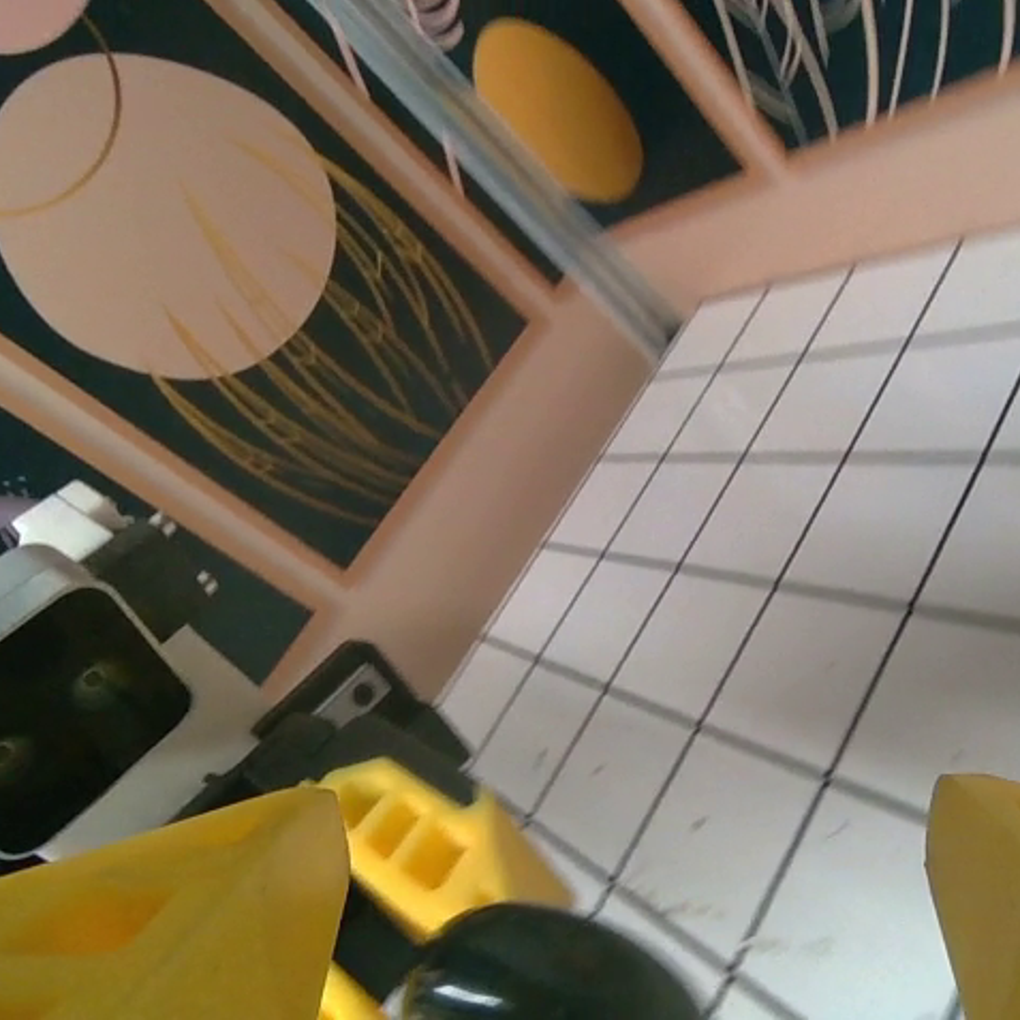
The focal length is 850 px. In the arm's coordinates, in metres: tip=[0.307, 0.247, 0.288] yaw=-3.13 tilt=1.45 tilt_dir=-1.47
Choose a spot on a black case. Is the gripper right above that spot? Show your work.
Black case: at (503, 971)
Where the gripper would land: below the picture
Gap right in the picture ~ -0.036 m
Gap up in the picture ~ 0.002 m
Picture right, in the arm's axes = (cos(yaw), sin(yaw)) = (cos(-3.13), sin(-3.13)) = (-1.000, -0.012)
Picture up, in the arm's axes = (-sin(yaw), cos(yaw)) = (0.012, -1.000)
Move = gap right * picture right + gap up * picture up = -0.036 * (-1.000, -0.012) + 0.002 * (0.012, -1.000) = (0.036, -0.002) m
New position = tip + move = (0.307, 0.247) + (0.036, -0.002) = (0.343, 0.245) m
Length of the move = sqrt(0.036**2 + (-0.002)**2) = 0.036 m
Lined up (within 0.02 m)? 0.036 >= 0.02, so no
